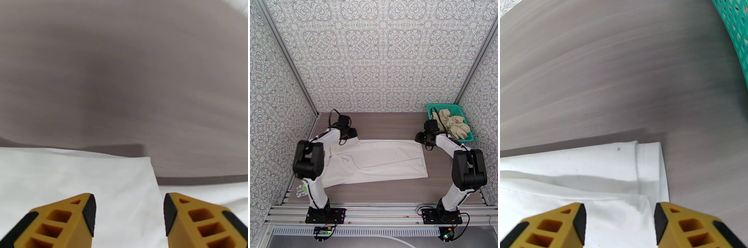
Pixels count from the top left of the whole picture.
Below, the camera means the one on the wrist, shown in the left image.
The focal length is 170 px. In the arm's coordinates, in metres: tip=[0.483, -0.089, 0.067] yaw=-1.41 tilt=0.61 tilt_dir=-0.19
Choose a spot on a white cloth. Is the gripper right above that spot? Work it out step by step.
White cloth: pixel (57, 183)
Where the gripper would land: (111, 182)
Error right in the picture ≈ -0.048 m
Error up in the picture ≈ -0.001 m
Picture right, in the arm's axes = (cos(yaw), sin(yaw)) = (cos(-1.41), sin(-1.41)) = (0.160, -0.987)
Picture up, in the arm's axes = (-sin(yaw), cos(yaw)) = (0.987, 0.160)
Move = error right × picture right + error up × picture up = -0.048 × (0.160, -0.987) + (-0.001) × (0.987, 0.160) = (-0.009, 0.047) m
New position = tip + move = (0.483, -0.089) + (-0.009, 0.047) = (0.474, -0.042) m
Distance to move = √((-0.009)² + 0.047²) = 0.048 m
Lined up (within 0.02 m)? 0.048 ≥ 0.02, so no
